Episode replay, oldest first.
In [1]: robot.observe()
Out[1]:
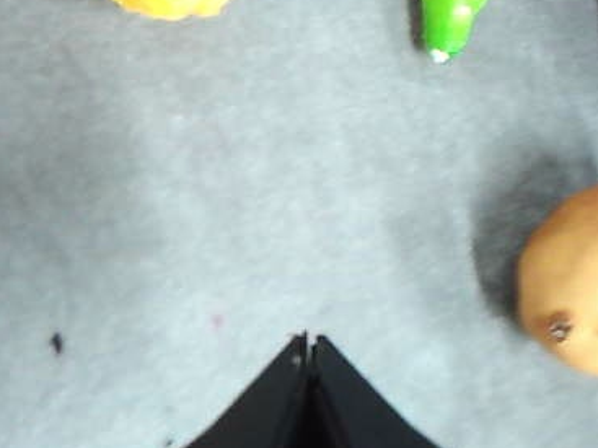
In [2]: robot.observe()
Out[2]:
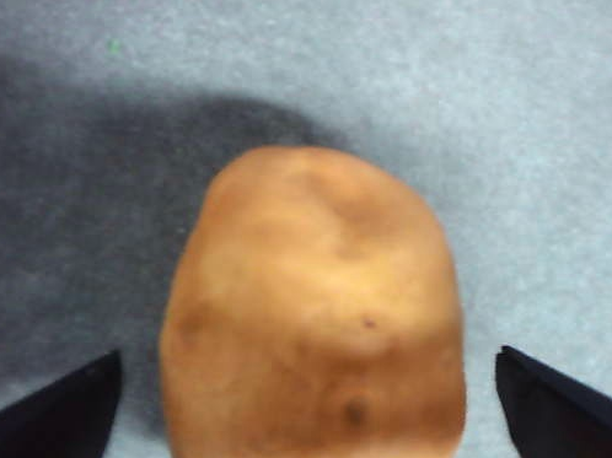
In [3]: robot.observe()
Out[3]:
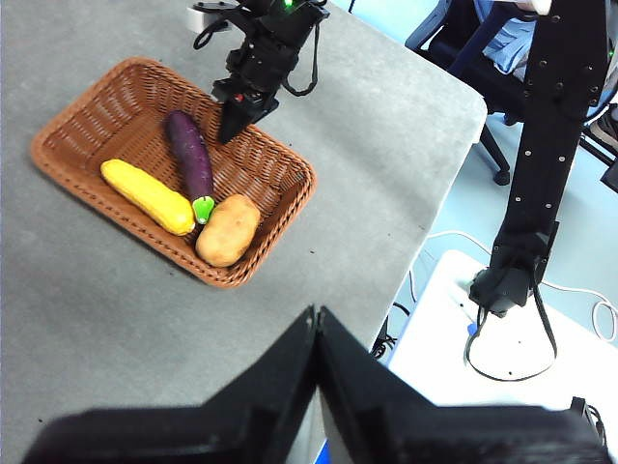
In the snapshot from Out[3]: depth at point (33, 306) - 47.5 cm
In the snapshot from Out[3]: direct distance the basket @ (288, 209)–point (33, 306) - 30.0 cm
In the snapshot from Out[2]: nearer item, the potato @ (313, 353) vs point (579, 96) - the potato @ (313, 353)
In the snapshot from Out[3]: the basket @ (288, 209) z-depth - 54.8 cm
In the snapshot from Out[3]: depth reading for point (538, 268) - 52.5 cm
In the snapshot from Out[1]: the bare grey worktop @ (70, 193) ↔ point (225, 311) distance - 5.3 cm
